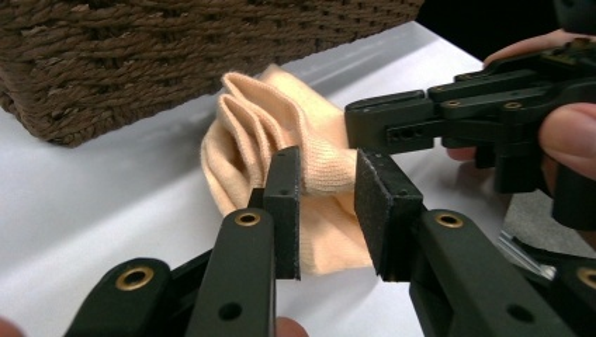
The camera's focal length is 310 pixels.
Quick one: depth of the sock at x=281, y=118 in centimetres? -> About 11.1 centimetres.
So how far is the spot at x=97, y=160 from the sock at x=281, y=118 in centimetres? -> About 8.5 centimetres.
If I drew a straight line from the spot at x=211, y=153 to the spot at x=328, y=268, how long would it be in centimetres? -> About 6.2 centimetres.
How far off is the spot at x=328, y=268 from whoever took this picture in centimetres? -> About 11.8 centimetres.
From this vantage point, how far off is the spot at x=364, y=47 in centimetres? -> About 27.9 centimetres.
